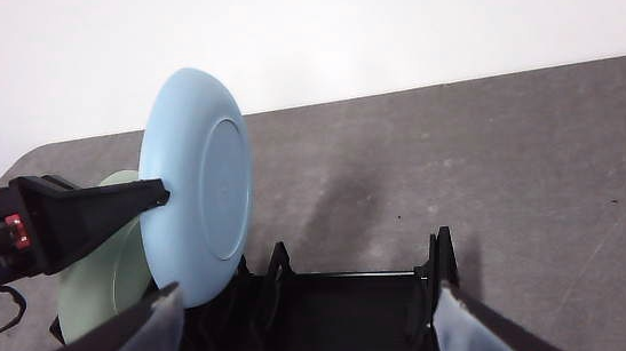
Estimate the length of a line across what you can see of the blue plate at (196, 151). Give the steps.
Physical size ≈ 18.1 cm
Edge pixels: (195, 70), (195, 305)
Size in the image = 305 - 70 = 235 px
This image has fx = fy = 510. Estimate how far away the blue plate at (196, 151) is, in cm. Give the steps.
Distance = focal length × physical size / size in the image = 510 × 18.1 / 235 = 39.3 cm
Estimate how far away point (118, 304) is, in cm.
48.1
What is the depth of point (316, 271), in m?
0.593
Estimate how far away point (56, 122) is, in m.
1.018
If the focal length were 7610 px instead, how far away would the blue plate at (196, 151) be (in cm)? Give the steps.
Distance = focal length × physical size / size in the image = 7610 × 18.1 / 235 = 586.1 cm
